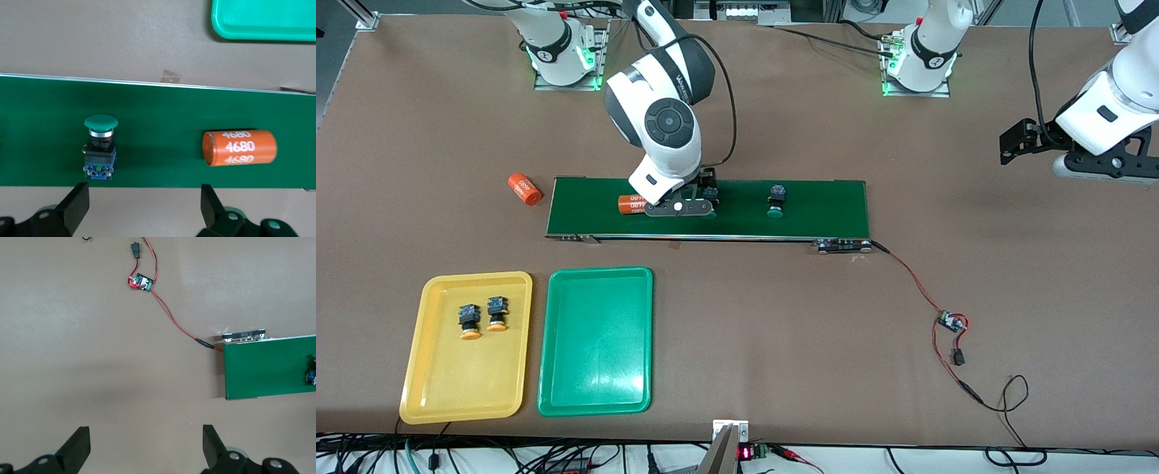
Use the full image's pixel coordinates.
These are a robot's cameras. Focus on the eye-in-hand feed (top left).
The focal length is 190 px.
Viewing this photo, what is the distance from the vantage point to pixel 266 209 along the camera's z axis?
39.9 cm

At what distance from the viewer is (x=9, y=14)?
0.258 m

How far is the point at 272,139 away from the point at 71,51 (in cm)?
30.5

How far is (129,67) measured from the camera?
0.959ft

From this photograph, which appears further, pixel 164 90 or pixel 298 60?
pixel 298 60

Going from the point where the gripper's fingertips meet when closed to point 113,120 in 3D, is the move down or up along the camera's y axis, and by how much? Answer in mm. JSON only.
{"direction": "up", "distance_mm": 58}

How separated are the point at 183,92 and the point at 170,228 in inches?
11.78

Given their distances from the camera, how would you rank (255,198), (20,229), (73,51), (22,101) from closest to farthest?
(20,229), (22,101), (73,51), (255,198)

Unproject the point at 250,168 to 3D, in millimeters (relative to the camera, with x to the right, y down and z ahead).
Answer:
(136, 72, 282)

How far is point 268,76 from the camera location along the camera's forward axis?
1.031 ft

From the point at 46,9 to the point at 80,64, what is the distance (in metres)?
0.082

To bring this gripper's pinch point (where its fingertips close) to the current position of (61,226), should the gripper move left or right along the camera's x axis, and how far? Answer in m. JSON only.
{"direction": "left", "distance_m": 0.040}

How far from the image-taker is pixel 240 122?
0.853 feet

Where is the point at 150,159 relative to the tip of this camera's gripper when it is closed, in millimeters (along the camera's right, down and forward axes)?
(-1, -5, 98)

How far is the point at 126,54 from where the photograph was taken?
0.286 meters

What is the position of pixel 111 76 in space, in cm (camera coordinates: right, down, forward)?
(-7.3, -6.6, 29.4)

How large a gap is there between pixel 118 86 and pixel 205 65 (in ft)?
0.485

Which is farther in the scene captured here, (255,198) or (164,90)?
(255,198)

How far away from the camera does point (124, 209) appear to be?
0.367 metres

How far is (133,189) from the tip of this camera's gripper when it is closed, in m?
0.208

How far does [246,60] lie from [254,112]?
9.8cm

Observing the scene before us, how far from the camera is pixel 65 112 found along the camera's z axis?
0.233 m

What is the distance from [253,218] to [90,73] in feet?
1.410

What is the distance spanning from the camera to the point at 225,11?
279 mm

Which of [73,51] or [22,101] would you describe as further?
[73,51]

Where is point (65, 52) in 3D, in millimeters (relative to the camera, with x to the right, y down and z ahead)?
(-137, -98, 278)

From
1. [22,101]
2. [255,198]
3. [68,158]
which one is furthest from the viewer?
[255,198]
